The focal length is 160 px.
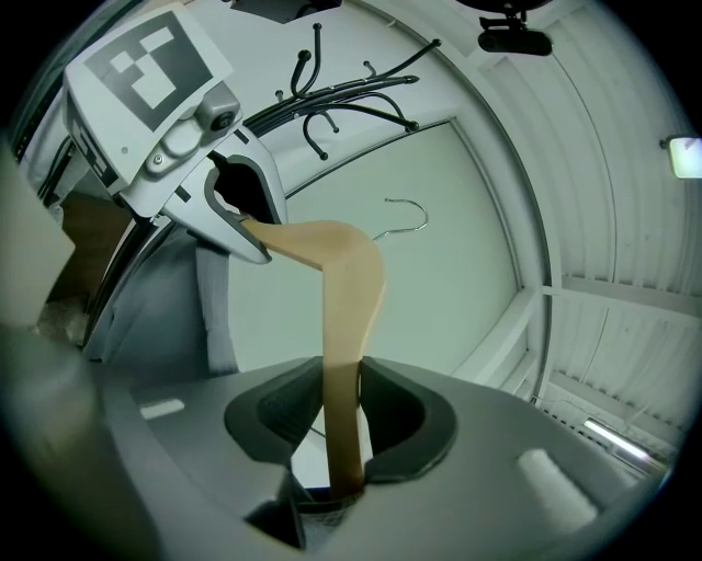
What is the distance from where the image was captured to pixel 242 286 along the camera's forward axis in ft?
2.19

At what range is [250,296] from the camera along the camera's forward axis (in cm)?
67.9

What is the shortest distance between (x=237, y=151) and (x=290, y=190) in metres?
0.63

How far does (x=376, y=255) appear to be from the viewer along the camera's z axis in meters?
0.12

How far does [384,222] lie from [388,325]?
0.54 metres

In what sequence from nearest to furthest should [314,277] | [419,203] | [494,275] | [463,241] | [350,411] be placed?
[350,411]
[314,277]
[419,203]
[463,241]
[494,275]

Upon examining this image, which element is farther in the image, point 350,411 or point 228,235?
point 228,235

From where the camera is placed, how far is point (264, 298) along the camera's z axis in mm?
694

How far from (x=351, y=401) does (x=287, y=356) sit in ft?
2.60

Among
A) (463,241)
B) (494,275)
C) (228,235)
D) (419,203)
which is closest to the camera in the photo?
(228,235)

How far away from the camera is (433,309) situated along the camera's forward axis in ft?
2.97

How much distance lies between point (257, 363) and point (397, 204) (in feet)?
3.56

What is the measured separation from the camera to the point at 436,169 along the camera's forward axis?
2.731 ft

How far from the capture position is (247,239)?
12.5 centimetres

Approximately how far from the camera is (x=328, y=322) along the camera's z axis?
0.352ft

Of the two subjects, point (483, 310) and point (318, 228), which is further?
point (483, 310)

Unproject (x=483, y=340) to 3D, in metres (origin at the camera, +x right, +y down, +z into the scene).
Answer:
(1.049, 0.508, 1.051)

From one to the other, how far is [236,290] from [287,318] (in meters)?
0.27

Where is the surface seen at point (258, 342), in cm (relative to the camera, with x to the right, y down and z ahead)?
(-44.4, 32.0, 70.3)

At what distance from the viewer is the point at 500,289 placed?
106.1 centimetres

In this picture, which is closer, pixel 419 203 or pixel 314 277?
pixel 314 277

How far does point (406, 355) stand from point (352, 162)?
1.09 m

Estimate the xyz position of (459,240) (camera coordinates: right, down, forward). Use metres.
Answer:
(0.675, -0.222, 0.908)
